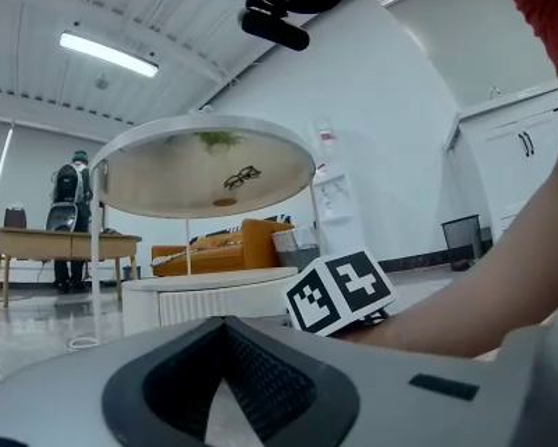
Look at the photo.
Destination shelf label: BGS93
[request] I wonder if the point at (114, 96) is further away from the camera than the table near (191, 301). True or false?
[reply] true
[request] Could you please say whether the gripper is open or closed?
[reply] The gripper's fingers aren't clearly visible, so I can't tell whether it is open or closed.
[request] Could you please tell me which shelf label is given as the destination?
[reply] The destination shelf label is BGS93.
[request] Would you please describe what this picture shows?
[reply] The picture shows a low view of a bright white room with a round glass-topped table holding a pair of glasses, a cube with black-and-white markers, an orange sofa, a wooden desk and a person standing in the background.
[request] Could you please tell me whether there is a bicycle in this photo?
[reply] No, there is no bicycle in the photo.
